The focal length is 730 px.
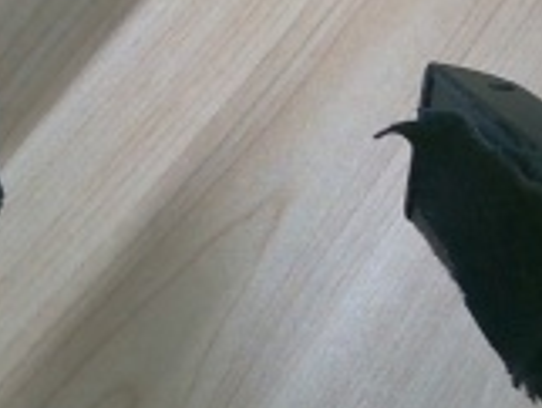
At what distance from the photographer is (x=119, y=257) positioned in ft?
0.48

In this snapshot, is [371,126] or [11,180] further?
[371,126]

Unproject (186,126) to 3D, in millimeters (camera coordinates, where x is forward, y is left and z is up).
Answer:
(154, 18, 17)

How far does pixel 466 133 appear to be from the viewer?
3.71 inches

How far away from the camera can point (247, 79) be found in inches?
6.28

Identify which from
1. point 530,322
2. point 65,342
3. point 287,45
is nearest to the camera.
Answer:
point 530,322

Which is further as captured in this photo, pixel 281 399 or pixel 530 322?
pixel 281 399

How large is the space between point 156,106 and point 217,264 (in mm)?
35

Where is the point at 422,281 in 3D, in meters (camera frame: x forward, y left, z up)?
(0.161, -0.030, -0.016)

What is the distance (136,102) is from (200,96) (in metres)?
0.01

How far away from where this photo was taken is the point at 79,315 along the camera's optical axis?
0.467 feet

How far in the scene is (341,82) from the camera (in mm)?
165

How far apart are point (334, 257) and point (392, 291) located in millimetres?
14

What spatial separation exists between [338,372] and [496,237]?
0.07 meters

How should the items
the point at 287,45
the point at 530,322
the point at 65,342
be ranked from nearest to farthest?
the point at 530,322
the point at 65,342
the point at 287,45

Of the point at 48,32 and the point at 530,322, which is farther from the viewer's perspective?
the point at 48,32

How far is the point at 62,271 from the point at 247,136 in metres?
0.05

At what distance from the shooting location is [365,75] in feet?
0.55

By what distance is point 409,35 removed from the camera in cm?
17.1

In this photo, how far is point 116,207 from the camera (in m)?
0.15

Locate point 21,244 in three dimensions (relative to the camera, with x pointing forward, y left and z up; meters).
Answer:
(0.142, 0.050, -0.008)

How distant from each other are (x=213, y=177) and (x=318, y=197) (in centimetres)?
2.3

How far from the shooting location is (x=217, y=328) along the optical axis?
0.15m
